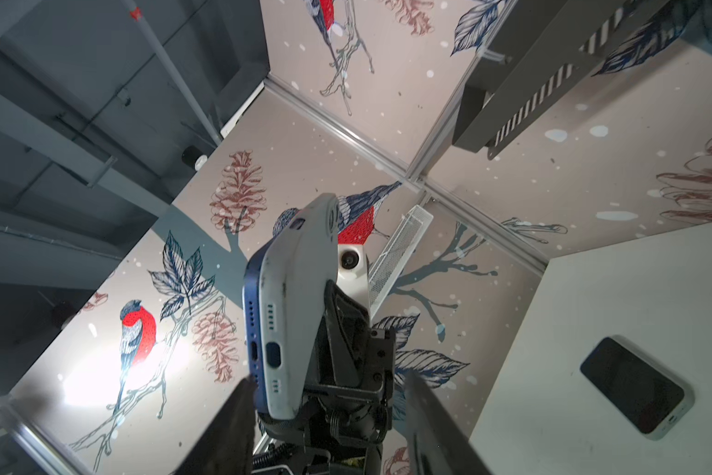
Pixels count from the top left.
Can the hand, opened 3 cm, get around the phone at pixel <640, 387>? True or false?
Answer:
False
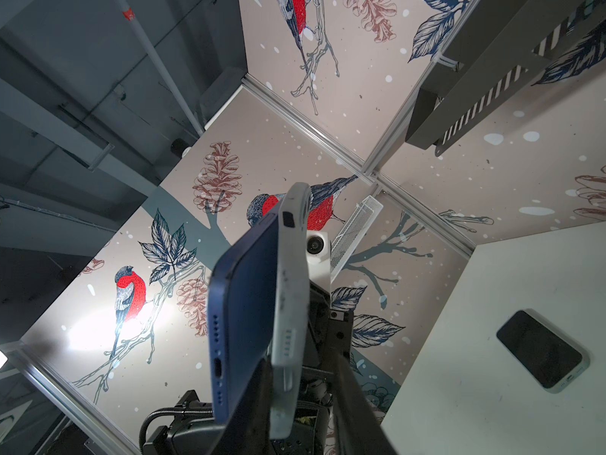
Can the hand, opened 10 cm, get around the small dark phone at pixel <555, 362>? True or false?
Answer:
True
